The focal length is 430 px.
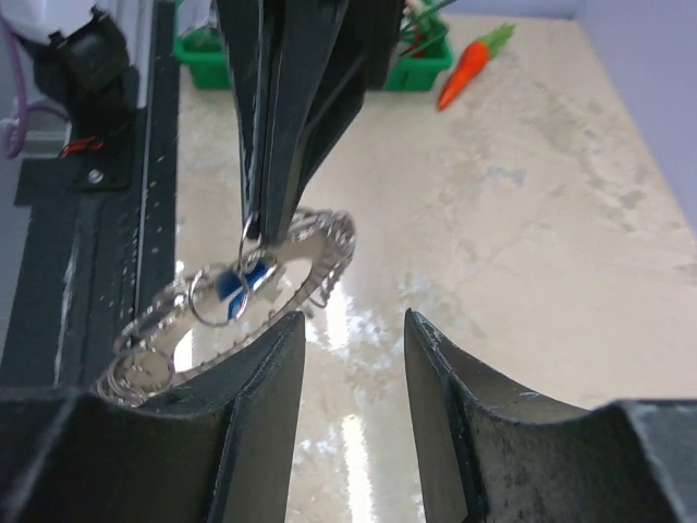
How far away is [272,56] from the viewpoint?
13.2 centimetres

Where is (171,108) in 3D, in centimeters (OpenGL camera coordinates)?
(-24.7, 21.2, -56.5)

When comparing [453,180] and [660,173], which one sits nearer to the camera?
[453,180]

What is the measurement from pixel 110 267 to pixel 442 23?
0.549 m

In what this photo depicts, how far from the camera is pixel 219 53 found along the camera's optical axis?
53.2cm

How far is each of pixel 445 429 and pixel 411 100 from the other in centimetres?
62.5

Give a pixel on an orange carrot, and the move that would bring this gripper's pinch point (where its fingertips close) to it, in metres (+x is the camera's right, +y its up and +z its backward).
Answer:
[468,65], offset (0.171, 0.325, -0.497)

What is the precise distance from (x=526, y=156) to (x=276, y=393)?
2.032ft

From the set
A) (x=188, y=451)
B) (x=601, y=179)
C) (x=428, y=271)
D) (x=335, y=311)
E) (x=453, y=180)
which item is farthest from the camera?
(x=601, y=179)

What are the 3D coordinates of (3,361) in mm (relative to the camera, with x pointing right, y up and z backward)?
(-331, -87, -397)

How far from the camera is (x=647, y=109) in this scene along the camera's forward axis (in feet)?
2.212

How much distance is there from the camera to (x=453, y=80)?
63.3cm

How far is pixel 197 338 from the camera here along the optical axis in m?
0.442

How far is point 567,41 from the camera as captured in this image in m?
0.762

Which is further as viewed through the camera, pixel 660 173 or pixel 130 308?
pixel 660 173

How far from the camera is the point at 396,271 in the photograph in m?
0.509

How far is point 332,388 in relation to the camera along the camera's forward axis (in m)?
0.440

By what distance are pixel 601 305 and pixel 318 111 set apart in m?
0.509

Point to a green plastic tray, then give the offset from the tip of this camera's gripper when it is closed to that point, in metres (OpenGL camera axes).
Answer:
[196, 55], offset (-0.198, 0.282, -0.377)
